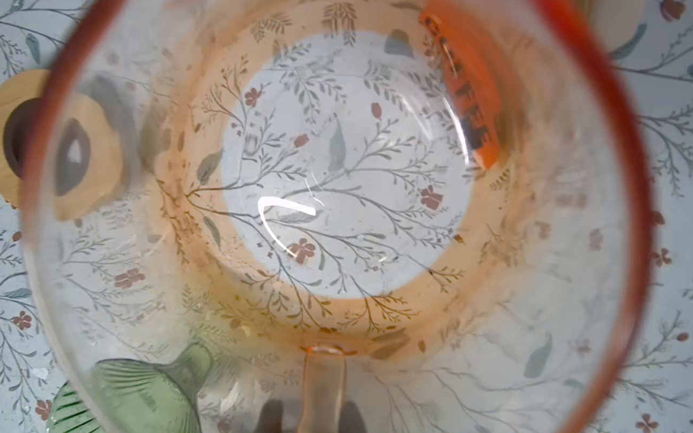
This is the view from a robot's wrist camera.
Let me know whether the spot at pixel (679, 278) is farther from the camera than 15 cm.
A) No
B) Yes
B
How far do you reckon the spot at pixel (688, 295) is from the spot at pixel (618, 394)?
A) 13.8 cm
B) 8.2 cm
B
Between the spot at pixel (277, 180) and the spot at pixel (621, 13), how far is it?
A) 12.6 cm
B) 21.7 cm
B
